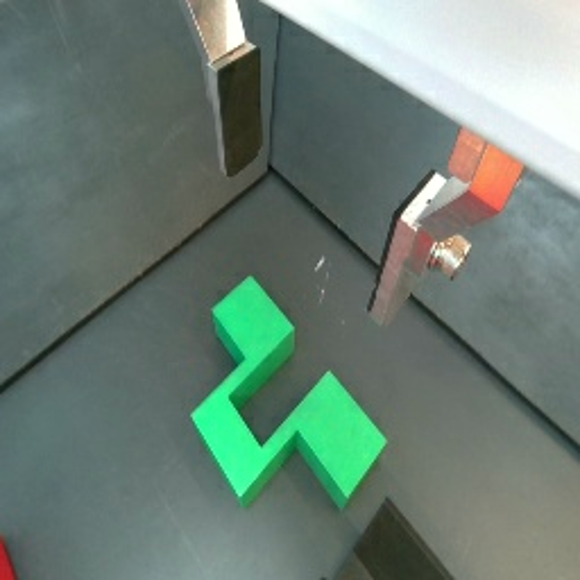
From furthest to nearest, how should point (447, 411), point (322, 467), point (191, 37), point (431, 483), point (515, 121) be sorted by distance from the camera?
point (191, 37), point (447, 411), point (431, 483), point (322, 467), point (515, 121)

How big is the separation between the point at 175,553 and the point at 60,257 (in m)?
0.220

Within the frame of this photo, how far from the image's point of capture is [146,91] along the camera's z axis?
0.354 metres

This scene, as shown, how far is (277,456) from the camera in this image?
261mm

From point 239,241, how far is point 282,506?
0.211 metres

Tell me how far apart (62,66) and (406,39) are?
0.352 m

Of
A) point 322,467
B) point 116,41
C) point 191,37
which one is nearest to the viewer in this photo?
point 322,467

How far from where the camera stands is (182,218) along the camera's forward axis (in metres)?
0.381

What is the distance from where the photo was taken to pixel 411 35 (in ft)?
0.224

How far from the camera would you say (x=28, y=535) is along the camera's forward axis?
0.258 m

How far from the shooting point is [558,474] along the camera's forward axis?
0.281 metres

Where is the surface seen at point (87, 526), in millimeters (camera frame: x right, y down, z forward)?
(-145, 130, 260)

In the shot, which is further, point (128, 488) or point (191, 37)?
point (191, 37)

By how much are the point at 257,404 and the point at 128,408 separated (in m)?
0.111

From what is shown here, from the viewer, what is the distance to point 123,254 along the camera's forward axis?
0.351m

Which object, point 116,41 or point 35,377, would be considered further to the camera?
point 116,41

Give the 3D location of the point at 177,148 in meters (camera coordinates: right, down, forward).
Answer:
(-0.111, -0.114, 0.374)

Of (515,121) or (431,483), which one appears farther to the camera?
(431,483)

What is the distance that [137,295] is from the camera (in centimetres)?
35.7

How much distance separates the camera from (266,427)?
297mm

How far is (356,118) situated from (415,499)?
11.16 inches

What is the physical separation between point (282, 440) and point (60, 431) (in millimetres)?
188

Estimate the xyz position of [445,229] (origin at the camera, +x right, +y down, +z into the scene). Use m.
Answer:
(0.049, -0.014, 0.106)
